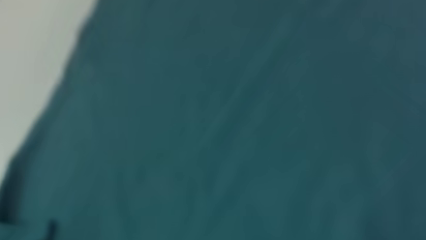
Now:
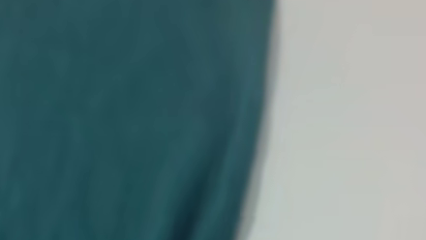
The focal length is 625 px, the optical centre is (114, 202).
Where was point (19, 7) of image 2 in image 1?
[391, 1]
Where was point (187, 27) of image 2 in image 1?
out of view
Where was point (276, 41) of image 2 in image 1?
out of view
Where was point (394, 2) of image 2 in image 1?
out of view
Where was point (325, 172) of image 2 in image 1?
out of view
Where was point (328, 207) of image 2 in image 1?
out of view
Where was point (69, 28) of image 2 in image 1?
out of view
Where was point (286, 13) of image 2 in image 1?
out of view
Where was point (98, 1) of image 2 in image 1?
out of view
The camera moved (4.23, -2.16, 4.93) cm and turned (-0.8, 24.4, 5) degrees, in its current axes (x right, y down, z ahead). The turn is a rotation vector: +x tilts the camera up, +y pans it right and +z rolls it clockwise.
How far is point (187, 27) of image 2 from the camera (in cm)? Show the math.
Same point in image 1: out of view, so can't triangulate
Depth by eye ≈ 32.5 cm
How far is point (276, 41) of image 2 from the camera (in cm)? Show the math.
Same point in image 1: out of view, so can't triangulate
Depth by eye ≈ 30.2 cm
